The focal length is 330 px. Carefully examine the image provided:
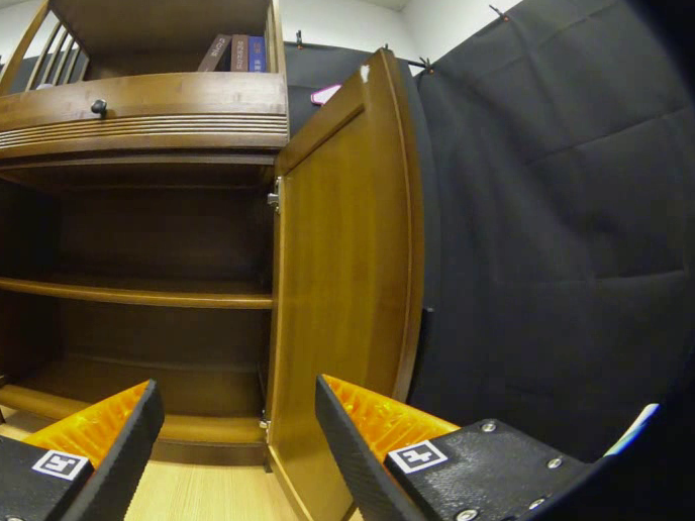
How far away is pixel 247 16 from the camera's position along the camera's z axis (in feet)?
2.079

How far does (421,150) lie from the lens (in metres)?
1.207

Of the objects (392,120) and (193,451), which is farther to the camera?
(193,451)

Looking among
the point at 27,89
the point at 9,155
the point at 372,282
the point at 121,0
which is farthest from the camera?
the point at 121,0

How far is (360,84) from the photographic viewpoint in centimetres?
21.3

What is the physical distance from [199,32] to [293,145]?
2.474 feet

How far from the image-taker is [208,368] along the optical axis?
32.85 inches

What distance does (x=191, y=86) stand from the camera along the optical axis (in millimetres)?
388

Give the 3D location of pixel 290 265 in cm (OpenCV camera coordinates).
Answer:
(-7.4, 0.7, 41.4)

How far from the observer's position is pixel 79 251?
645 millimetres

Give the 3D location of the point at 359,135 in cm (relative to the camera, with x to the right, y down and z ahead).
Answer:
(1.4, -10.5, 23.0)

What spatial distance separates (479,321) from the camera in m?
1.072

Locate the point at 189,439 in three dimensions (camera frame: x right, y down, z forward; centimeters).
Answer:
(-25.9, 40.4, 48.0)

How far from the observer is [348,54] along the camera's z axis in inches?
45.13

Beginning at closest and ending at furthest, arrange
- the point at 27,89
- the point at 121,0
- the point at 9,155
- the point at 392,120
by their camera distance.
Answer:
the point at 392,120
the point at 9,155
the point at 27,89
the point at 121,0

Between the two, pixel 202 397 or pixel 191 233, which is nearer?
pixel 202 397

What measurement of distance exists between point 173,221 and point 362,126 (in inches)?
27.73

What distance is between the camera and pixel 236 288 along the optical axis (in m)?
0.603

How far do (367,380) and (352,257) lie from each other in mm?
104

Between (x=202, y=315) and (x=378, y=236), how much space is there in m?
0.766

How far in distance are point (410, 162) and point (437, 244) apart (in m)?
1.072

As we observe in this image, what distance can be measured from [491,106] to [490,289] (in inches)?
28.16

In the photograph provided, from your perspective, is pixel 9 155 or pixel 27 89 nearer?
pixel 9 155
